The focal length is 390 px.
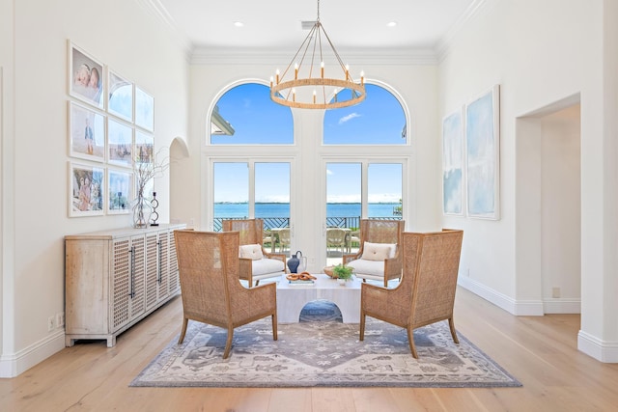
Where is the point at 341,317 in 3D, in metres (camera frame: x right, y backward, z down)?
(0.36, -4.35, 1.26)

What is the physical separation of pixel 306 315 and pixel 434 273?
174 centimetres

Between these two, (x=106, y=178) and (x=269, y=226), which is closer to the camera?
(x=106, y=178)

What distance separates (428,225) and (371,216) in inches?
40.9

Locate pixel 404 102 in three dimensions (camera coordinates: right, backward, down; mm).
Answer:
(1762, -7148, -1914)

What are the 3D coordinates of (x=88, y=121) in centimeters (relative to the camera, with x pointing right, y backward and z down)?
(-215, -377, -83)

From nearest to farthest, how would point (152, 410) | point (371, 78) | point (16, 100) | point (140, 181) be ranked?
point (152, 410)
point (16, 100)
point (140, 181)
point (371, 78)

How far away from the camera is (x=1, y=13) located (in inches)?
111

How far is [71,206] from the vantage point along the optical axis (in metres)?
3.50

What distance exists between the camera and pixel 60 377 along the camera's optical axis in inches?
112

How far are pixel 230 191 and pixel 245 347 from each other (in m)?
4.10

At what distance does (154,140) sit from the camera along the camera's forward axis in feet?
17.8

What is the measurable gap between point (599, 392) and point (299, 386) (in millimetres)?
2046

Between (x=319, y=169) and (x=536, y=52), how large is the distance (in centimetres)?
379

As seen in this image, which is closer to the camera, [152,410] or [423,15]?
[152,410]

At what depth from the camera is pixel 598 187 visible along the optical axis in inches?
127

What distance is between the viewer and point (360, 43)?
662 cm

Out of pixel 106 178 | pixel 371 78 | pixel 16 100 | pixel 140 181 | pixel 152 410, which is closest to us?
pixel 152 410

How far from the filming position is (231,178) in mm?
7152

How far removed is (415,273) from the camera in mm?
3234

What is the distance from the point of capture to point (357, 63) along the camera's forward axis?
276 inches

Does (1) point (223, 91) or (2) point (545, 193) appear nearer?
(2) point (545, 193)

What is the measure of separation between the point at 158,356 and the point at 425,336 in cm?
246
